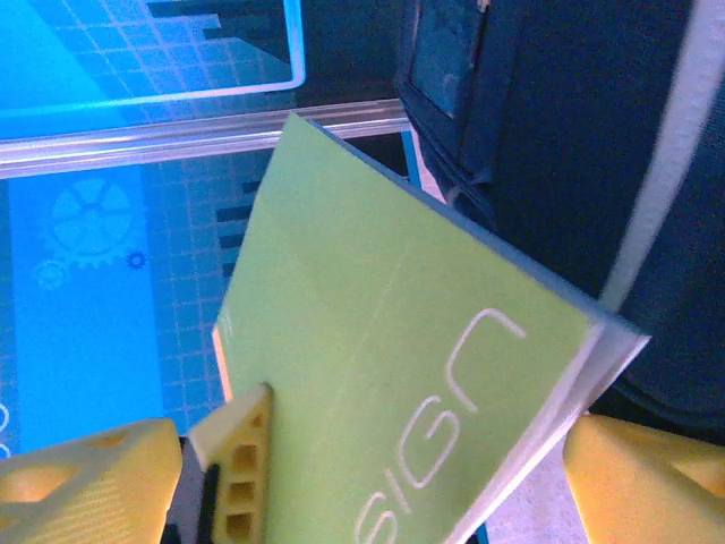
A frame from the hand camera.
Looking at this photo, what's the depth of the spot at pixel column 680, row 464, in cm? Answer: The depth is 7.0 centimeters.
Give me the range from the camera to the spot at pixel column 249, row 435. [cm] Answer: Roughly 17.1 centimeters from the viewpoint.
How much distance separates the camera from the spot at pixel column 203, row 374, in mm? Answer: The camera is 641 millimeters from the spot at pixel column 203, row 374.
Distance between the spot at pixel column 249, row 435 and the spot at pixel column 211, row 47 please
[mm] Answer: Best guess: 504 millimeters.
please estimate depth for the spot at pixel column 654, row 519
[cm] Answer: Its depth is about 6.6 centimeters.
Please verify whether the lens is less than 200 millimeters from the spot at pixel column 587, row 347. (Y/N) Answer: Y
